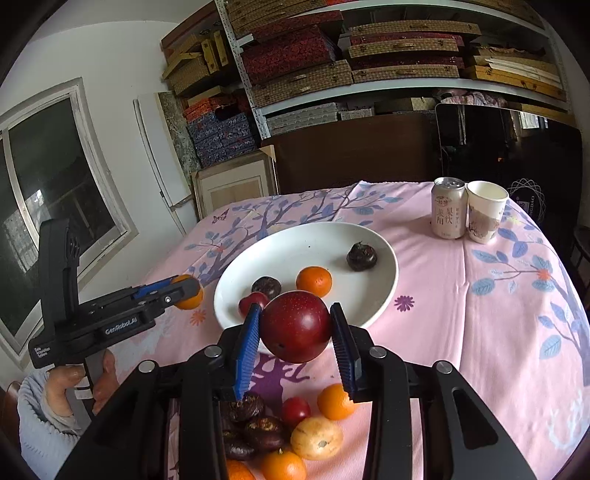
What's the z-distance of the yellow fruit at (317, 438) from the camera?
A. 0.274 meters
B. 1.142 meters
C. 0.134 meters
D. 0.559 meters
C
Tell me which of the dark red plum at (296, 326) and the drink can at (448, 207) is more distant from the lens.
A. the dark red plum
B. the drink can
B
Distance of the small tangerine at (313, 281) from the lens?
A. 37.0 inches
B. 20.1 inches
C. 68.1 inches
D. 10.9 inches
D
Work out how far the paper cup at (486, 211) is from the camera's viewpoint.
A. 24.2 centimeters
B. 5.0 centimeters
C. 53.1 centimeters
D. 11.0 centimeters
A
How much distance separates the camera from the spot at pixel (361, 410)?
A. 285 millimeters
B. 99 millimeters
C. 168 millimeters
C
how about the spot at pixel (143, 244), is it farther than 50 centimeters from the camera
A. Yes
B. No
A
